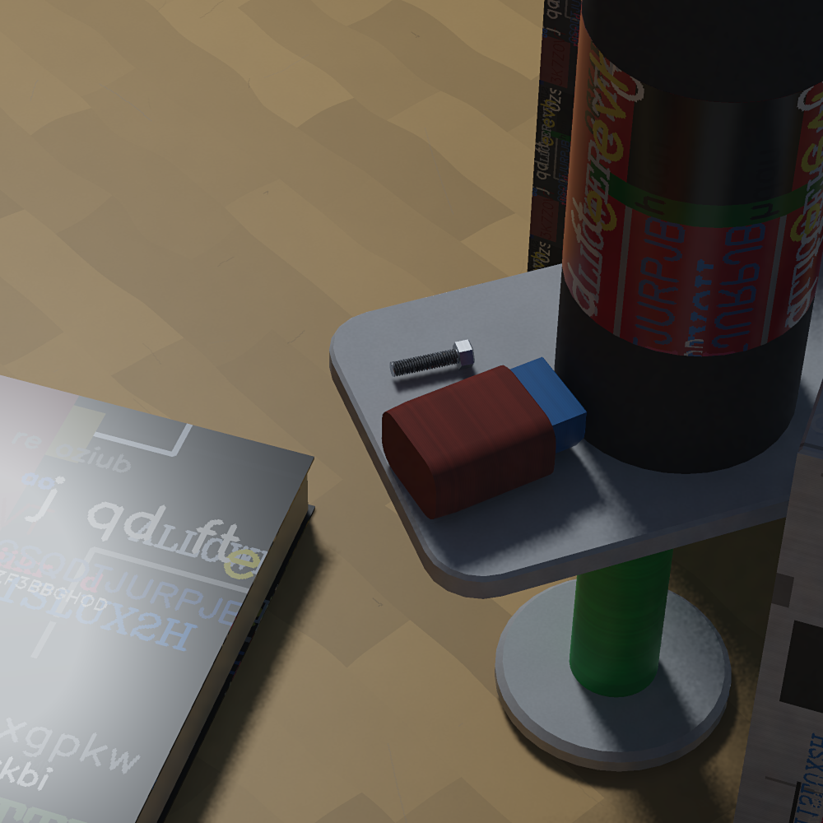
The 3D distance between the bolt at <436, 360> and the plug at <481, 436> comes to 43 millimeters.
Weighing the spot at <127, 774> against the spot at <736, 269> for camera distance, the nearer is the spot at <736, 269>.
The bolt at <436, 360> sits 669 millimeters from the camera.
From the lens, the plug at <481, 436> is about 632 millimeters away.
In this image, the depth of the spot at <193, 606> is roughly 744 millimeters.
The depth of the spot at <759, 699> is 640 millimeters.
